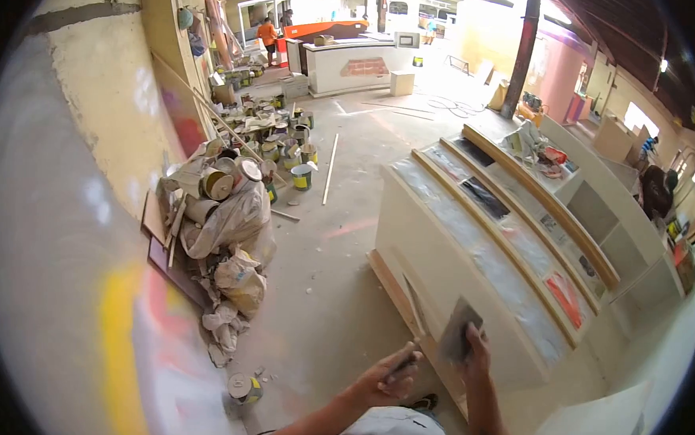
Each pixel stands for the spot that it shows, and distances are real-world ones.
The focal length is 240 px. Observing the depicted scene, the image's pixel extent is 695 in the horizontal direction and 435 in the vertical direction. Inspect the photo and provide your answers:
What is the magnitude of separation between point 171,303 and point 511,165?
1.873 m

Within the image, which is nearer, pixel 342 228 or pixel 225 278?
pixel 225 278

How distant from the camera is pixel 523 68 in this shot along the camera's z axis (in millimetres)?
2728

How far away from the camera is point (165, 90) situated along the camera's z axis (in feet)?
4.448

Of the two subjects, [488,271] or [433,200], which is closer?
[488,271]

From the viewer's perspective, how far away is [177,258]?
1091mm

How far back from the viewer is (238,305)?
138.5cm

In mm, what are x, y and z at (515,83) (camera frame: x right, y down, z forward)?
(2979, -2381, 3053)

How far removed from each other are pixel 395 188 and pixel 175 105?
1.913 m

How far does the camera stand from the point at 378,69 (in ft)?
12.126

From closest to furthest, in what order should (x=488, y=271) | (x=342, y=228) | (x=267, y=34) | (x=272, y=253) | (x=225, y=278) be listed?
(x=488, y=271) → (x=225, y=278) → (x=272, y=253) → (x=342, y=228) → (x=267, y=34)

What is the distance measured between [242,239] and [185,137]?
1.393 metres

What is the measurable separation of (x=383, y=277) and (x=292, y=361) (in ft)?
2.709

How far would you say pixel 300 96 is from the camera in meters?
3.689

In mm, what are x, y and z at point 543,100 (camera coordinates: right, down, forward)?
(3943, -2330, 3239)

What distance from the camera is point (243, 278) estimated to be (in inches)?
52.41

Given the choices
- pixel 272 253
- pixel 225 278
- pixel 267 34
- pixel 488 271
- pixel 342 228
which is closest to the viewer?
pixel 488 271

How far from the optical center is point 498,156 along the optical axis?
107.7cm

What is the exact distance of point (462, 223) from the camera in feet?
2.983

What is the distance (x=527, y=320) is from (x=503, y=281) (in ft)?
0.591

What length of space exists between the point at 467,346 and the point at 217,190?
4.213 ft

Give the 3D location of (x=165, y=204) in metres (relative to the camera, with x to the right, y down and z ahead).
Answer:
(-1.137, -0.077, 1.203)
